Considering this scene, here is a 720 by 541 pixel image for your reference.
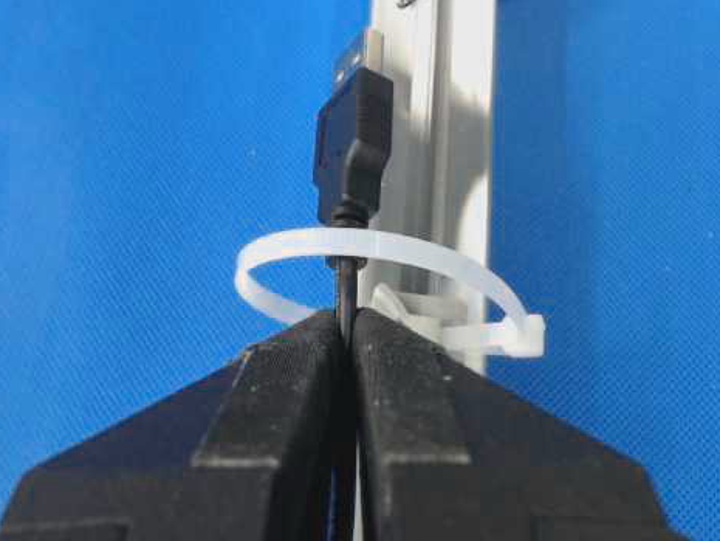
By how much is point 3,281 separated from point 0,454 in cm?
4.3

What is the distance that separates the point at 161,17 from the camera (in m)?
0.28

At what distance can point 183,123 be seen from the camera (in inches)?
10.36

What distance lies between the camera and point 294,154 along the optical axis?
0.26 m

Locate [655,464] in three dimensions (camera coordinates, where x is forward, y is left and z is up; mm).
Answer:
(227, -67, -44)

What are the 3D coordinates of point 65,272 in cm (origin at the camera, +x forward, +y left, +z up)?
(24.4, 7.2, 0.0)

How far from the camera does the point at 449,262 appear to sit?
6.47 inches

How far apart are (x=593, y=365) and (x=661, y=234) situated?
4.0 centimetres

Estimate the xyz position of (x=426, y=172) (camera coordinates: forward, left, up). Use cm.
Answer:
(23.1, -1.5, 2.2)

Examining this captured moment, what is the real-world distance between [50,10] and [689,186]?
0.18 m

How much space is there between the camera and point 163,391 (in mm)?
233

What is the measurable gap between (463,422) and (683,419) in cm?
15.0

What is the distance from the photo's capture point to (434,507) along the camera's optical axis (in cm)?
7.8

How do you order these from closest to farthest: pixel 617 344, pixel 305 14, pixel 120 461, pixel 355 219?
pixel 120 461, pixel 355 219, pixel 617 344, pixel 305 14

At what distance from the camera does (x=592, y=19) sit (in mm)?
278

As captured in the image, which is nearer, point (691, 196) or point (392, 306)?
point (392, 306)

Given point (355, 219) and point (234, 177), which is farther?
point (234, 177)

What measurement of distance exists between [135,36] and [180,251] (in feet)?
0.22

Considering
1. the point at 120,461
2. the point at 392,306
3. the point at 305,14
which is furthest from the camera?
the point at 305,14

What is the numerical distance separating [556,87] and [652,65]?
27 millimetres

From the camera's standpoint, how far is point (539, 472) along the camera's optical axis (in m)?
0.08

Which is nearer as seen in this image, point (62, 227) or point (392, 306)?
point (392, 306)

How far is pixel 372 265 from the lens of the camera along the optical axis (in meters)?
0.21
